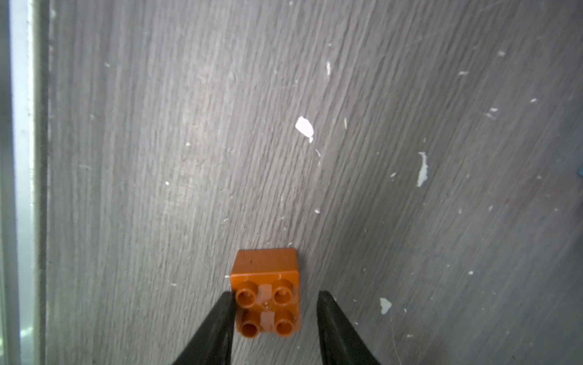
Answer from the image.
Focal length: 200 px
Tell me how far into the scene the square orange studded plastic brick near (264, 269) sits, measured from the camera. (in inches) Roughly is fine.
4 inches

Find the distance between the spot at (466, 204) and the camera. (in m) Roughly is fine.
0.10 metres

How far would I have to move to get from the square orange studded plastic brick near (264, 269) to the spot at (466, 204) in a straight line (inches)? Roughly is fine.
4 inches

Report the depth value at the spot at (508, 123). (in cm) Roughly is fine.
9 centimetres

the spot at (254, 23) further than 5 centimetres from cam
yep

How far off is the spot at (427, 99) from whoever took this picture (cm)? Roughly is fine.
9 centimetres

